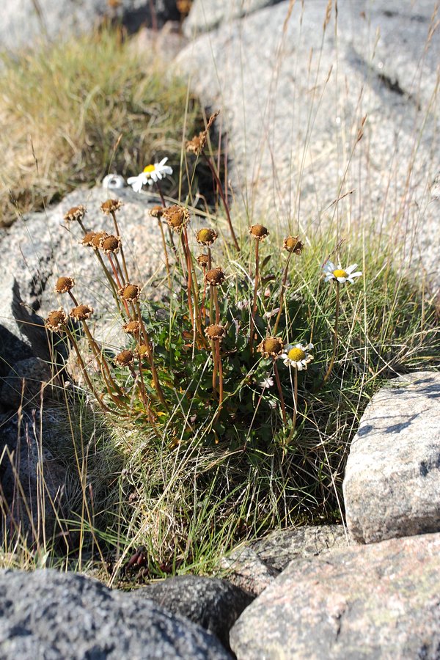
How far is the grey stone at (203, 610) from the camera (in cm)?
185.5
